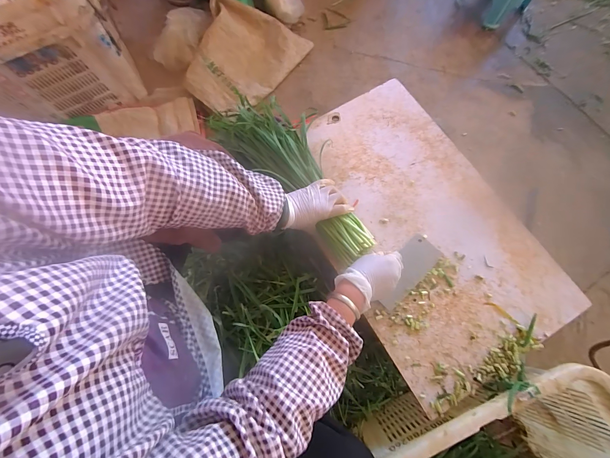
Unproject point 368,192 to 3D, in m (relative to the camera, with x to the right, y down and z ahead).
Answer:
(0.149, -0.084, 0.640)

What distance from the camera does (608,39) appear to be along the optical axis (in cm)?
118.8

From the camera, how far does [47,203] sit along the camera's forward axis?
0.802 ft

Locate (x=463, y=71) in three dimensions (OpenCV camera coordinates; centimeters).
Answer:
(66.9, -66.7, 116.6)

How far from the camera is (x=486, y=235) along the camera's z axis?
60.2 cm

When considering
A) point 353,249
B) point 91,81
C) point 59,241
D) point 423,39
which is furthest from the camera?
point 423,39

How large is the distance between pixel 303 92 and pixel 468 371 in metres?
1.080

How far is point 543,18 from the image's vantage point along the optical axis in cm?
123.6

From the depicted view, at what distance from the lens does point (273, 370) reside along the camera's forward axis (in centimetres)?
34.6

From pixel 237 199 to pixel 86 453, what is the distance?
316 mm

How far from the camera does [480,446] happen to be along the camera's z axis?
2.261ft

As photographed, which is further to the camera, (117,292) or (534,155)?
(534,155)

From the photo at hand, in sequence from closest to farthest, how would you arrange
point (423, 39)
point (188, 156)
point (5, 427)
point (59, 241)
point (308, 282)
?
point (5, 427), point (59, 241), point (188, 156), point (308, 282), point (423, 39)

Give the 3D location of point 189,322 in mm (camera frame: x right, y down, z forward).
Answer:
(-202, 163, 481)

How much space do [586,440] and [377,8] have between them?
65.38 inches

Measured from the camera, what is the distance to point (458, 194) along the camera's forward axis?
2.094ft

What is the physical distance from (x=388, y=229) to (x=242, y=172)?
1.126 feet

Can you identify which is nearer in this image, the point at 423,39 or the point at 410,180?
the point at 410,180

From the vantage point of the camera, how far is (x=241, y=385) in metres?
0.336

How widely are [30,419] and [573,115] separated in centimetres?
160.8

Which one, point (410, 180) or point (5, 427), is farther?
point (410, 180)

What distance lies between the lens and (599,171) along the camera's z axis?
101.2cm

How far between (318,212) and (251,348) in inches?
11.94
